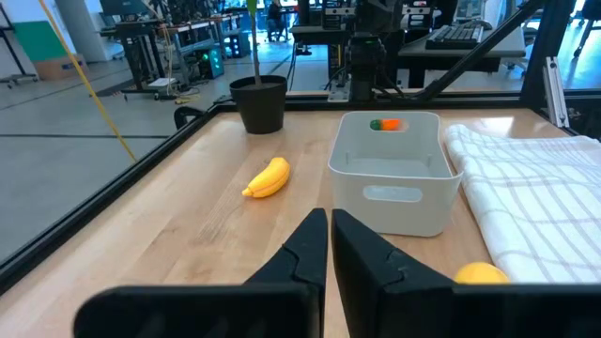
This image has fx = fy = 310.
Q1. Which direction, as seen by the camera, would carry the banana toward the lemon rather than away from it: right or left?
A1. right

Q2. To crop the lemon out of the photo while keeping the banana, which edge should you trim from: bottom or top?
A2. bottom

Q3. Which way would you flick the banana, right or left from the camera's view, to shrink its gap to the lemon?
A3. right

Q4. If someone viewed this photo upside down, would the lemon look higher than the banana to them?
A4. yes

